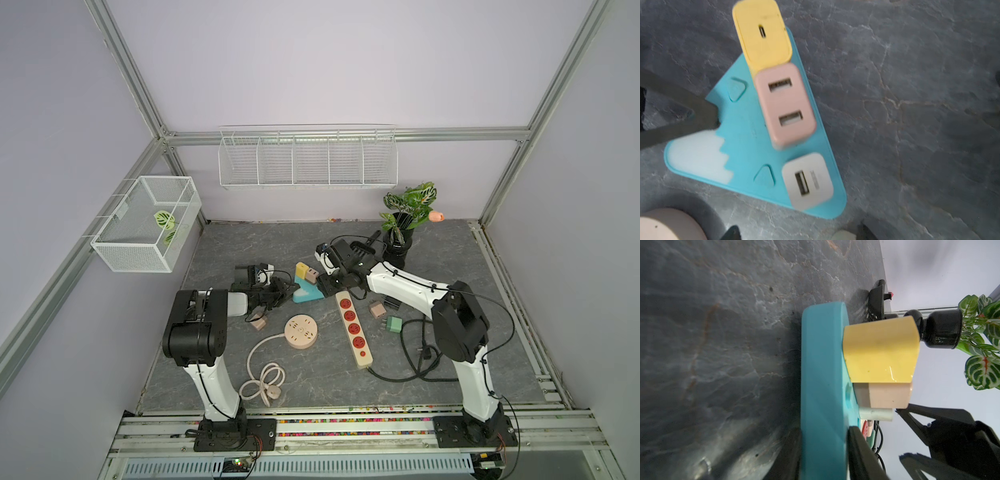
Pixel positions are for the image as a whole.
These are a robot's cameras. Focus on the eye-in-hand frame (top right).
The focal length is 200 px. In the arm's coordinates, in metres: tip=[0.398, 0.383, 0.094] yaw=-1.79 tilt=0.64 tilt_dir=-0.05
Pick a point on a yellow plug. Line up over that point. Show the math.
Yellow plug: at (761, 33)
Going straight down, the gripper lands at: (808, 205)
Offset right in the picture ≈ -0.020 m
Offset up in the picture ≈ 0.103 m
Picture right, in the arm's axes = (cos(yaw), sin(yaw)) = (cos(-1.79), sin(-1.79)) = (-0.217, -0.976)
Picture up, in the arm's axes = (-sin(yaw), cos(yaw)) = (0.976, -0.217)
Move = offset right × picture right + offset up × picture up = -0.020 × (-0.217, -0.976) + 0.103 × (0.976, -0.217) = (0.105, -0.003) m
Goal = tip + move = (0.398, 0.383) + (0.105, -0.003) = (0.503, 0.380) m
Length of the move = √(0.105² + (-0.003)²) = 0.105 m
Already lined up (within 0.02 m)? 0.105 ≥ 0.02, so no
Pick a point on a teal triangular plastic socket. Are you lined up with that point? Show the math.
Teal triangular plastic socket: at (745, 126)
Going straight down, the gripper lands at: (808, 205)
Offset right in the picture ≈ -0.041 m
Offset up in the picture ≈ 0.059 m
Picture right, in the arm's axes = (cos(yaw), sin(yaw)) = (cos(-1.79), sin(-1.79)) = (-0.217, -0.976)
Picture up, in the arm's axes = (-sin(yaw), cos(yaw)) = (0.976, -0.217)
Move = offset right × picture right + offset up × picture up = -0.041 × (-0.217, -0.976) + 0.059 × (0.976, -0.217) = (0.066, 0.027) m
Goal = tip + move = (0.398, 0.383) + (0.066, 0.027) = (0.464, 0.410) m
Length of the move = √(0.066² + 0.027²) = 0.071 m
Lined up (within 0.02 m)? 0.071 ≥ 0.02, so no
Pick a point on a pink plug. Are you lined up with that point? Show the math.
Pink plug: at (786, 106)
Going straight down, the gripper lands at: (808, 205)
Offset right in the picture ≈ -0.004 m
Offset up in the picture ≈ 0.061 m
Picture right, in the arm's axes = (cos(yaw), sin(yaw)) = (cos(-1.79), sin(-1.79)) = (-0.217, -0.976)
Picture up, in the arm's axes = (-sin(yaw), cos(yaw)) = (0.976, -0.217)
Move = offset right × picture right + offset up × picture up = -0.004 × (-0.217, -0.976) + 0.061 × (0.976, -0.217) = (0.060, -0.009) m
Goal = tip + move = (0.398, 0.383) + (0.060, -0.009) = (0.458, 0.374) m
Length of the move = √(0.060² + (-0.009)²) = 0.061 m
Lined up (within 0.02 m)? 0.061 ≥ 0.02, so no
